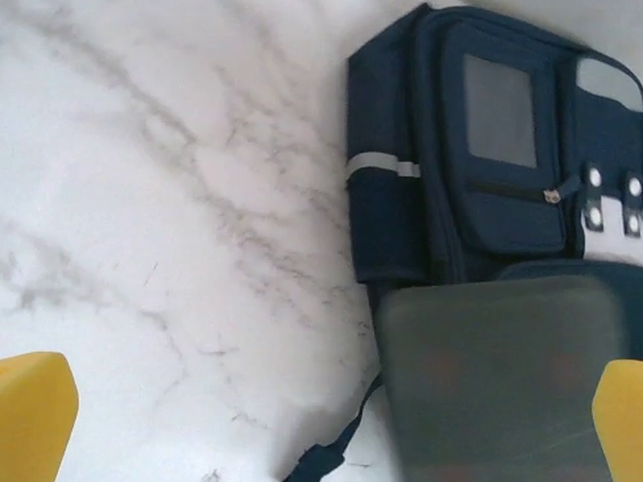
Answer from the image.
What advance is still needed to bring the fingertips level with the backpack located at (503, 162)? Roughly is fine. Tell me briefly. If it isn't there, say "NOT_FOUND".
Still 309 mm.
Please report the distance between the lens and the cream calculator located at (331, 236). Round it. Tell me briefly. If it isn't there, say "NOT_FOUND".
NOT_FOUND
